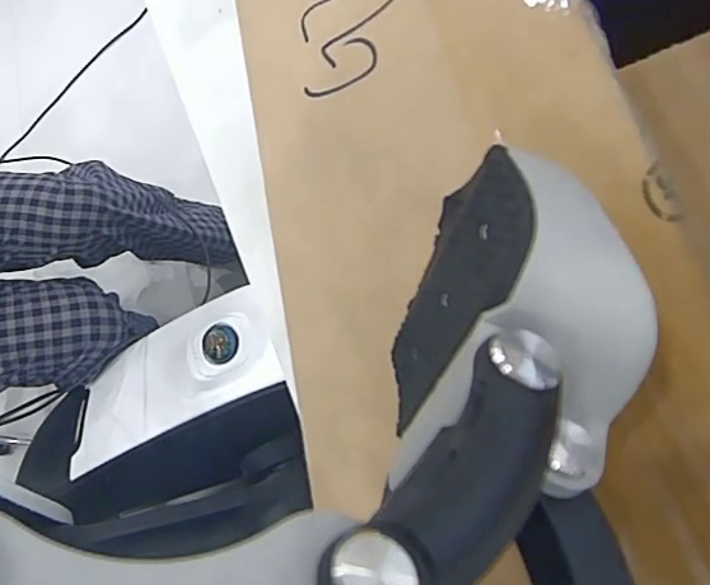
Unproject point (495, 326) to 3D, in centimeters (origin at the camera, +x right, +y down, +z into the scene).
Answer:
(1.7, 0.4, 8.8)

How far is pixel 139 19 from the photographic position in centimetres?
143.9

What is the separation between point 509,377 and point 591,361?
1.5 cm

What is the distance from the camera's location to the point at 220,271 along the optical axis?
1.115 m

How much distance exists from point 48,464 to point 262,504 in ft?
1.087

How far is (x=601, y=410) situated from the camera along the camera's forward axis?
9.2 cm

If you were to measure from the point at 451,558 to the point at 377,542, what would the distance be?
0.010 m

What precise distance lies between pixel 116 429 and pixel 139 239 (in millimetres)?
272

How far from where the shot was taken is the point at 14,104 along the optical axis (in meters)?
1.679

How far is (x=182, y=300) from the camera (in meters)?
1.163

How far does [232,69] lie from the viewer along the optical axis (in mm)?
446

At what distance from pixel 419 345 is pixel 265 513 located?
2.282 ft

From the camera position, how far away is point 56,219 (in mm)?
767

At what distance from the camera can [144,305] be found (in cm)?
120.2

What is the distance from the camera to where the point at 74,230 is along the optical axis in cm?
79.1

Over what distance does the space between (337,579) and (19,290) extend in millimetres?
857

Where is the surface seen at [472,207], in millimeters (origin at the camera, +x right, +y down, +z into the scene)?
(18, -13, 104)

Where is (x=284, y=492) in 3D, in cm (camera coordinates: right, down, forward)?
(-8.6, 22.8, 74.8)
